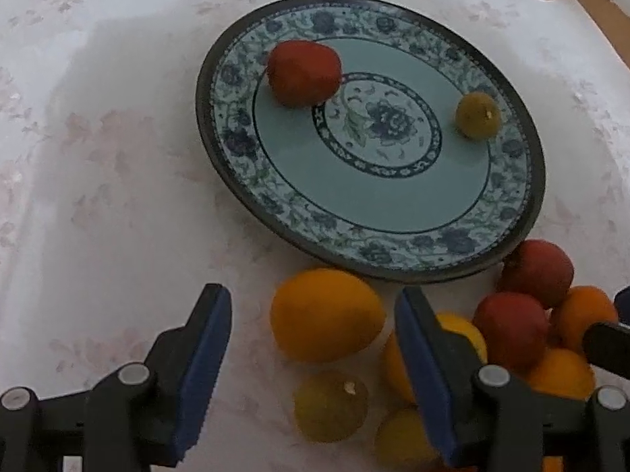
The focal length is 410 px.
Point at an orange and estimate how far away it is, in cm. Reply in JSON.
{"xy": [325, 313], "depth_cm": 12.2}
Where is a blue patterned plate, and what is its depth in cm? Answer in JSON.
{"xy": [369, 180], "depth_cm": 18.1}
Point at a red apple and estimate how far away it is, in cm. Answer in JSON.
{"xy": [512, 323], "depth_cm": 13.2}
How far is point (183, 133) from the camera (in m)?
0.18
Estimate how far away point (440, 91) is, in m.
0.22
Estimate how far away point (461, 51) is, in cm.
23.2
